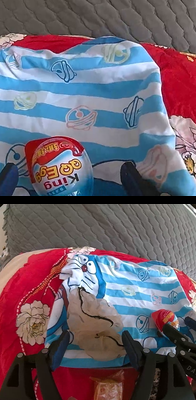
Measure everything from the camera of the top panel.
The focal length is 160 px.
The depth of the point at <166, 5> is 36.8 centimeters.
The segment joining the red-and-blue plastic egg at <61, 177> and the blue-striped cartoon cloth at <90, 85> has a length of 13.9 centimeters.
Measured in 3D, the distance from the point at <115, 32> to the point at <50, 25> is 18.0 centimeters.
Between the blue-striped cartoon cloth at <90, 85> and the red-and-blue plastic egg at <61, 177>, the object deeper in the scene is the blue-striped cartoon cloth.
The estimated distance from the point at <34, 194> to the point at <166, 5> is 49.9 centimeters.
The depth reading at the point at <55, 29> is 41.8 centimeters.
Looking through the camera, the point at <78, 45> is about 23.9 centimeters away.
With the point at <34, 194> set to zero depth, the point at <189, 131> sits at 7.0 centimeters.
